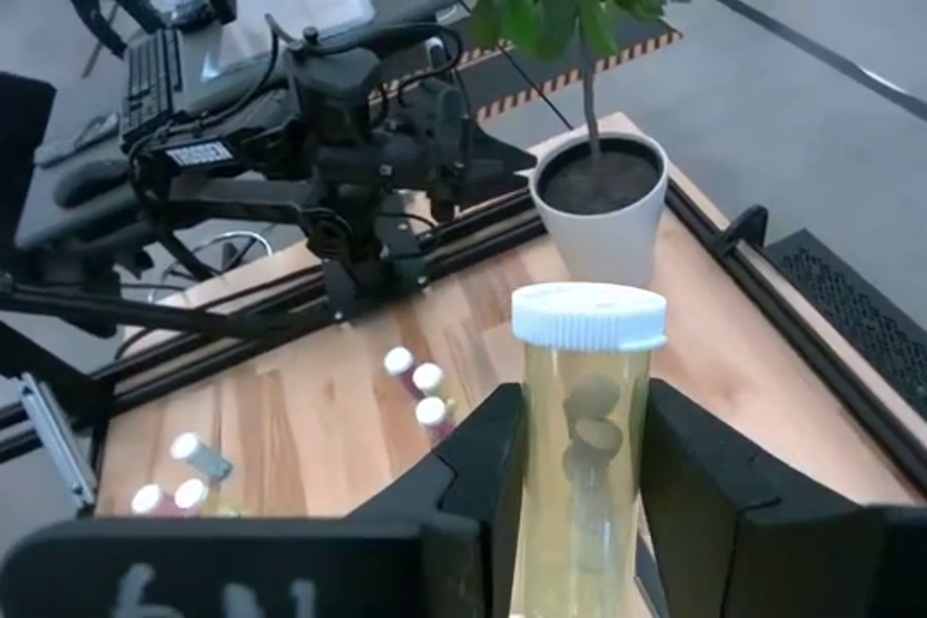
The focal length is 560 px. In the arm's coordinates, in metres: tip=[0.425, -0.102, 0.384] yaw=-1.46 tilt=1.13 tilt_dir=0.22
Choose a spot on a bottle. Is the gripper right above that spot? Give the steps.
Bottle: at (586, 455)
Where the gripper would land: (571, 405)
Gap right in the image ≈ 0.003 m
Gap up in the image ≈ -0.015 m
Image right, in the arm's axes = (cos(yaw), sin(yaw)) = (cos(-1.46), sin(-1.46)) = (0.111, -0.994)
Image up, in the arm's axes = (-sin(yaw), cos(yaw)) = (0.994, 0.111)
Move = gap right × image right + gap up × image up = 0.003 × (0.111, -0.994) + (-0.015) × (0.994, 0.111) = (-0.015, -0.005) m
New position = tip + move = (0.425, -0.102) + (-0.015, -0.005) = (0.410, -0.107) m
Length of the move = √((-0.015)² + (-0.005)²) = 0.016 m
Lined up (within 0.02 m)? 0.016 < 0.02, so yes
